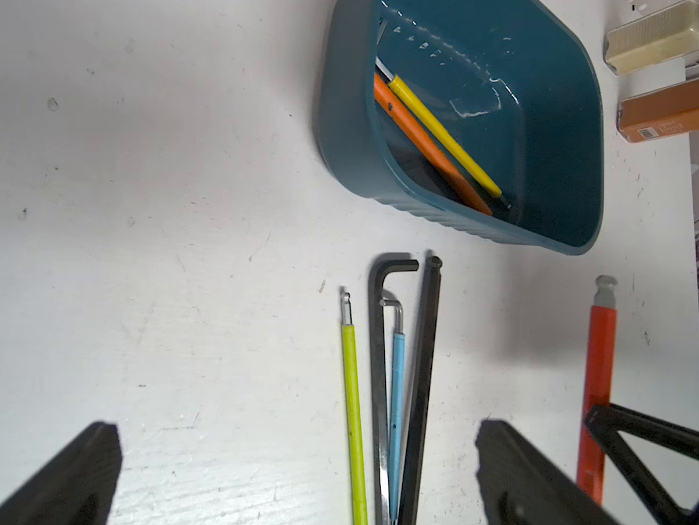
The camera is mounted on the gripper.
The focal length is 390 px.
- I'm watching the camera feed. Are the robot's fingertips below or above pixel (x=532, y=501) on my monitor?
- In the camera image, the robot's fingertips are above pixel (x=532, y=501).
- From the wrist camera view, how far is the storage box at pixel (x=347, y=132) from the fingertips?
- The storage box at pixel (x=347, y=132) is 15.2 cm away.
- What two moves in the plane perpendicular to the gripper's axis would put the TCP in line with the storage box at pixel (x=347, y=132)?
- Aligning the claw with the storage box at pixel (x=347, y=132) in the gripper frame takes 2.6 cm to the right and 2.8 cm up.
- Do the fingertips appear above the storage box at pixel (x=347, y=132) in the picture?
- No.
